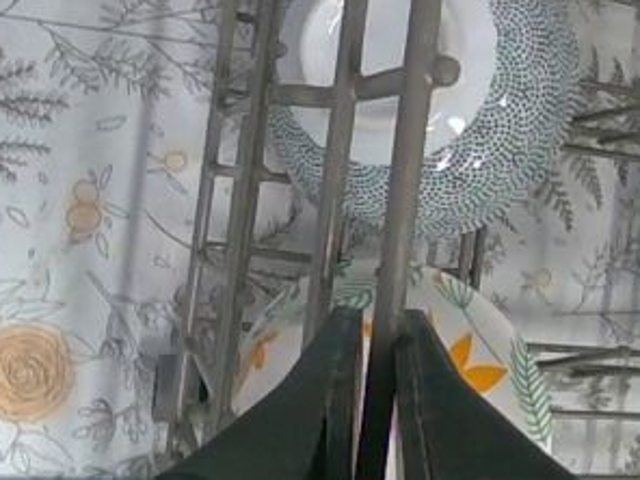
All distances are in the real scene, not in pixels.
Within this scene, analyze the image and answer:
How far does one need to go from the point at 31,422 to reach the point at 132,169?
108 millimetres

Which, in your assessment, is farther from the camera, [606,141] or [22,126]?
[606,141]

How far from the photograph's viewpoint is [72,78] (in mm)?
338

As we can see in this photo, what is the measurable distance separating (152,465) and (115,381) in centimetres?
3.9

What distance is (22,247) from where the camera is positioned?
1.112 ft

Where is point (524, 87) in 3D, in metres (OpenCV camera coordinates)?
(0.062, -0.047, 0.251)

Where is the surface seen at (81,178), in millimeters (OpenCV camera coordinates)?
(-94, -25, 342)

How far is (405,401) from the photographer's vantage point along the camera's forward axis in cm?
10.1

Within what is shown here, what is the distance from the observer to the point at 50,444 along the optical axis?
1.140ft

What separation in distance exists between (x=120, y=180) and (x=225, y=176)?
4.2cm

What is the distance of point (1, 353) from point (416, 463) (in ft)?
0.95

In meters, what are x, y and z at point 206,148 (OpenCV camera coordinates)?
(-0.046, -0.038, 0.350)

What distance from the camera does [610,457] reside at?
1.342ft

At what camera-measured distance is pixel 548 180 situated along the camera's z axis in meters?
0.39

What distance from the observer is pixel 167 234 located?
0.35 metres

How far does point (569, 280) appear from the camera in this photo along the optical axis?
397 millimetres

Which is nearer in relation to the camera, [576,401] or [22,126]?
[22,126]

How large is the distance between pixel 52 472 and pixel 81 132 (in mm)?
136

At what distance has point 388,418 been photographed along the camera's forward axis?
0.12 metres

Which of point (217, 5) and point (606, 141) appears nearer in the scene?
point (217, 5)

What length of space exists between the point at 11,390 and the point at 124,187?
9.1cm
